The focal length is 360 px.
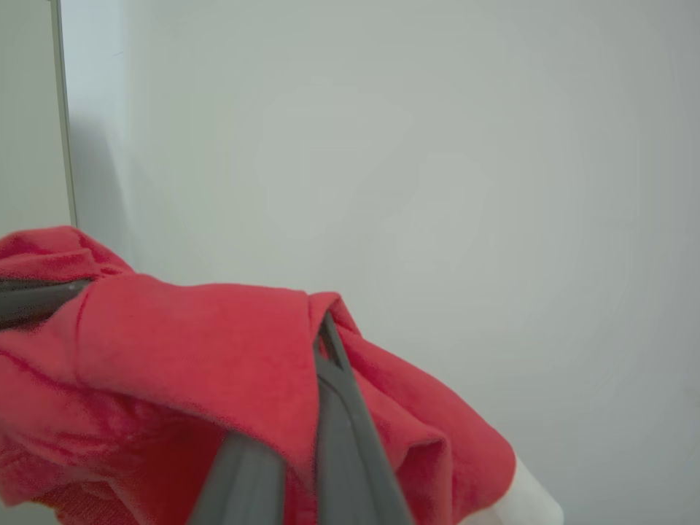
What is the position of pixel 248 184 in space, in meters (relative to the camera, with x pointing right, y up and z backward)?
(-0.191, 0.145, -0.650)

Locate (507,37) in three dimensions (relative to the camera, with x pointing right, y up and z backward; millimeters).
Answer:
(173, 249, -426)

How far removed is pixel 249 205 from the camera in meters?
0.657

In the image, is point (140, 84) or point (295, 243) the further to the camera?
point (140, 84)

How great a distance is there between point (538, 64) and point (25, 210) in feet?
2.668

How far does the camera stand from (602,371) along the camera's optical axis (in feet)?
1.437

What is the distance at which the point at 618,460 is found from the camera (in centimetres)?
44.4

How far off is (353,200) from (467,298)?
0.712 feet

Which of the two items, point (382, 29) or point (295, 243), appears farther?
point (295, 243)

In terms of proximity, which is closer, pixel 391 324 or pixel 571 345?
pixel 571 345

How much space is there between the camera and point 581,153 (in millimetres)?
413

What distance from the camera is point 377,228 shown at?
1.779 feet

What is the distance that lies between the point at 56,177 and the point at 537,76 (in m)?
0.787

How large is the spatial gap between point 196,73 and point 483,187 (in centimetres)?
56.3

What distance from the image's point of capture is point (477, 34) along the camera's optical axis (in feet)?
1.444

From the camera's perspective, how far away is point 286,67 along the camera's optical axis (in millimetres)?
569

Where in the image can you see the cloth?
(193,350)

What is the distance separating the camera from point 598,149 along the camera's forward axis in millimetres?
406
